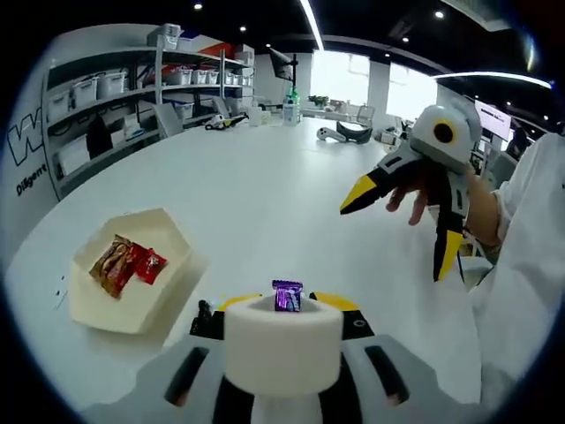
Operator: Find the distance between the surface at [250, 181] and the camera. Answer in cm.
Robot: 38.7 cm.
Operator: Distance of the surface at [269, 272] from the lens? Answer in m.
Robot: 0.202 m.
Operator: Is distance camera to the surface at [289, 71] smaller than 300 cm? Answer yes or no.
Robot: Yes.
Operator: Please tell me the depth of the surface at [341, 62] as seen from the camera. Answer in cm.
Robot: 381.2 cm.
